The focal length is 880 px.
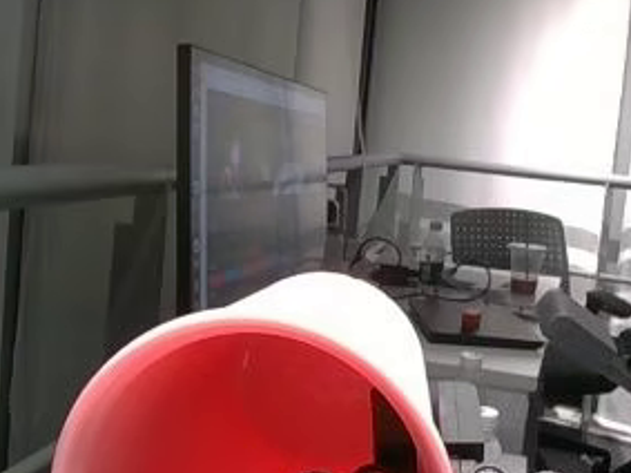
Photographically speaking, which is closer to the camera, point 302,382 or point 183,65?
point 302,382

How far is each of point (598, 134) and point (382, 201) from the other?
29.44 inches

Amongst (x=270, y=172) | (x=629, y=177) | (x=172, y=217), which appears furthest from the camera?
(x=629, y=177)

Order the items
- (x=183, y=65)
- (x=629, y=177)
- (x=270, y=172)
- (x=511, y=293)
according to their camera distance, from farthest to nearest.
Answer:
(x=629, y=177), (x=511, y=293), (x=270, y=172), (x=183, y=65)

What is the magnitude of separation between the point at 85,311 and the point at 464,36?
1949mm

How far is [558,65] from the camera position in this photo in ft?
9.20

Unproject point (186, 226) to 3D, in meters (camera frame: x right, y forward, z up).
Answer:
(-0.133, 0.926, 0.012)

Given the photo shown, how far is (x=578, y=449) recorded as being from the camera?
291.2 centimetres

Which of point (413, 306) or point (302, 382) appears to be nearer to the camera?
point (302, 382)

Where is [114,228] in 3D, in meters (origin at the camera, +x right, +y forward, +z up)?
(-0.298, 1.338, 0.014)

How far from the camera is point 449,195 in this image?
3.00 m

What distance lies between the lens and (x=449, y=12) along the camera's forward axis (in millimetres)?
2964

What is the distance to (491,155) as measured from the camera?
9.645ft

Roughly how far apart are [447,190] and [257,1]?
3.950ft

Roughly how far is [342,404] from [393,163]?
269.4 cm

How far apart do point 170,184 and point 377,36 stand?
1938 millimetres

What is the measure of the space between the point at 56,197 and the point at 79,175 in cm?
4.6

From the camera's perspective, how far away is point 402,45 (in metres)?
3.05

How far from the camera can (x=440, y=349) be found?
1.53 m

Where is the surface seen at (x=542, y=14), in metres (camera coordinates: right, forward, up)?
(0.759, 2.814, 0.739)

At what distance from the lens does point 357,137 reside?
3.10m

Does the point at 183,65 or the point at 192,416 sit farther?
the point at 183,65

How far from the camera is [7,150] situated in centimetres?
121.4
